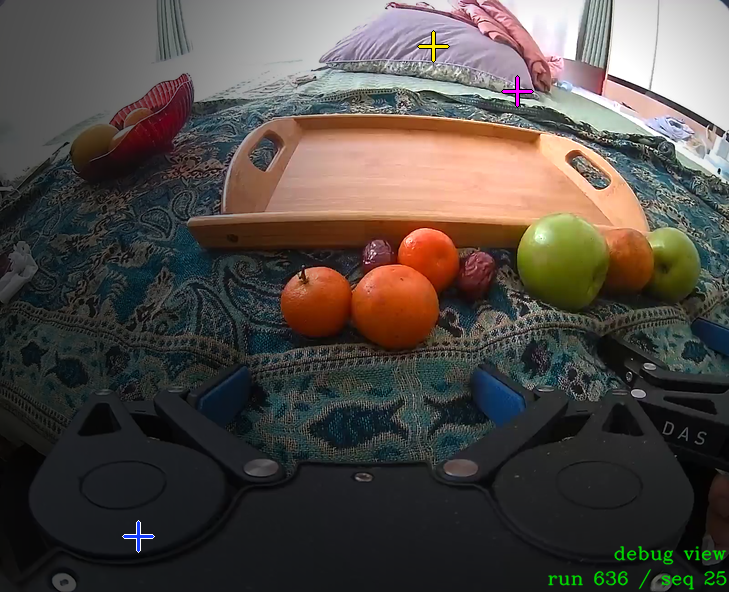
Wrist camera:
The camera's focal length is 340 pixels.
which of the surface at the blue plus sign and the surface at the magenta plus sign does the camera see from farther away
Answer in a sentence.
Of the surface at the blue plus sign and the surface at the magenta plus sign, the one with the larger depth is the surface at the magenta plus sign.
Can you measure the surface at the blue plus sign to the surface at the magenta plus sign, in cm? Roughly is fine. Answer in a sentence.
distance from the surface at the blue plus sign to the surface at the magenta plus sign is roughly 104 cm
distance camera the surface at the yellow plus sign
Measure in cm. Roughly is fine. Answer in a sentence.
The depth of the surface at the yellow plus sign is 81 cm.
